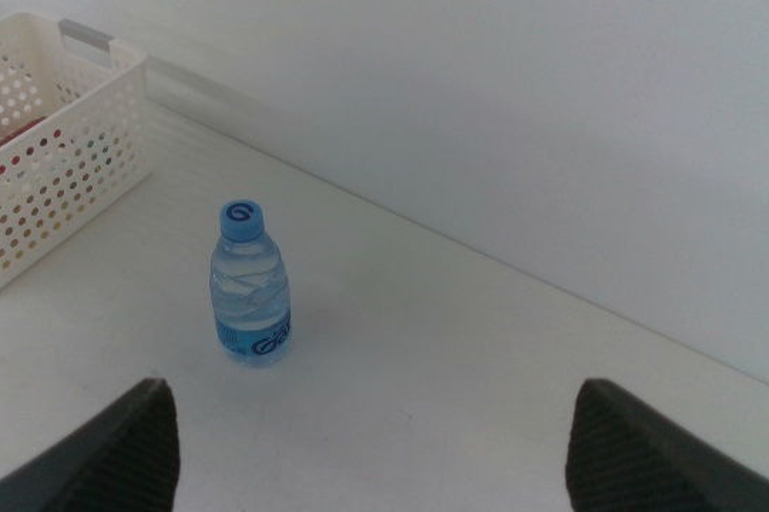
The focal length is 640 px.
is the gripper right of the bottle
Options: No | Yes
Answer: Yes
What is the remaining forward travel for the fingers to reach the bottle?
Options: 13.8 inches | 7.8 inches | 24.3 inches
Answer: 13.8 inches
